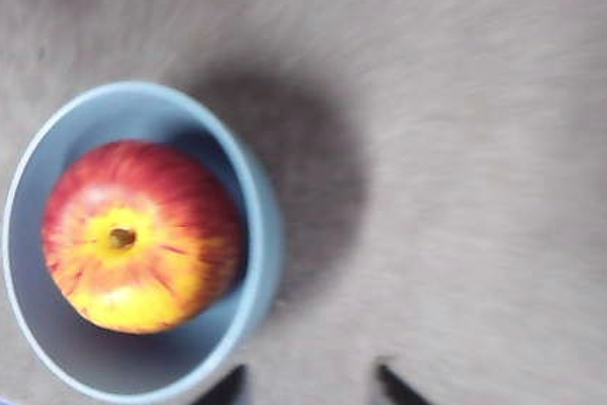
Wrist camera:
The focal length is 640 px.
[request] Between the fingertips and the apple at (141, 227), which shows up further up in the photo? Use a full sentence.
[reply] In the photo, the apple at (141, 227) appears further up.
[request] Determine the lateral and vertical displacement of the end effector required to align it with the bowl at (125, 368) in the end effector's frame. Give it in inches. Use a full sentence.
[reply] The alignment correction needed for the bowl at (125, 368) in the end effector's frame is 3.0 in left and 2.6 in down.
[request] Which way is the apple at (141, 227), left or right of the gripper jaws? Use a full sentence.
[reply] Aligning the TCP with the apple at (141, 227) requires a shift to the left.
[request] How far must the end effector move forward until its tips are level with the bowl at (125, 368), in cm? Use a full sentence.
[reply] Along the tool axis, the bowl at (125, 368) sits beyond the tool tip by 11.6 cm.
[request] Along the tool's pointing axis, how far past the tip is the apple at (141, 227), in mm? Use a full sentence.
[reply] Only counting the approach direction, the apple at (141, 227) is forward of the fingertip plane by 109 mm.
